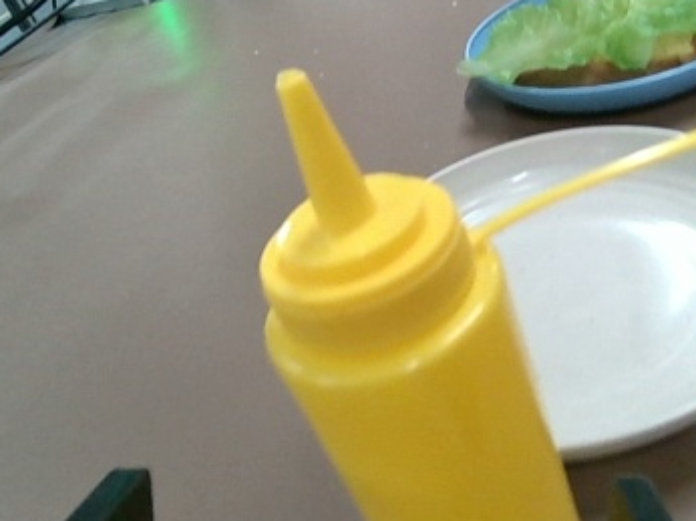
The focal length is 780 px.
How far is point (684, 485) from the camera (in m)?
0.251
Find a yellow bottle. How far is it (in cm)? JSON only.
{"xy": [391, 336], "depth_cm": 13.0}
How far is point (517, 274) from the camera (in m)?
0.353
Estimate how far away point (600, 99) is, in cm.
43.9
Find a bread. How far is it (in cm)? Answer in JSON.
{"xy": [678, 49], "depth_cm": 45.5}
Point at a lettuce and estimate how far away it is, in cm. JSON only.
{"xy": [576, 29], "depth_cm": 47.6}
